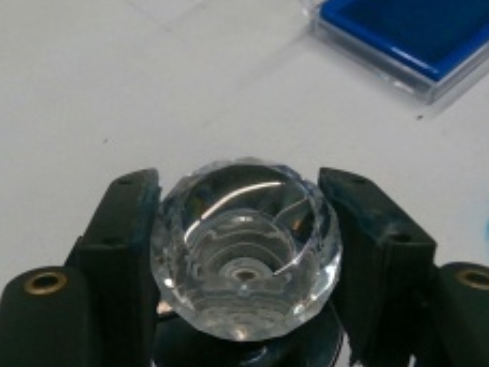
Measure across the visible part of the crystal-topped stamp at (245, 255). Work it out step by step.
Real size ≈ 3.8 cm
Edge pixels: (245, 159), (245, 342)
Size in pixels = 342 - 159 = 183 px
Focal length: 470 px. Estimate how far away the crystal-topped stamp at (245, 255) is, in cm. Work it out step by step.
Distance = focal length × real size / size in pixels = 470 × 3.8 / 183 = 9.8 cm
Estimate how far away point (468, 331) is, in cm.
6.6
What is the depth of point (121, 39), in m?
0.300
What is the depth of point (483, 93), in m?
0.240
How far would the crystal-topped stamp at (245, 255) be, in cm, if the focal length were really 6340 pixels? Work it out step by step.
Distance = focal length × real size / size in pixels = 6340 × 3.8 / 183 = 131.7 cm
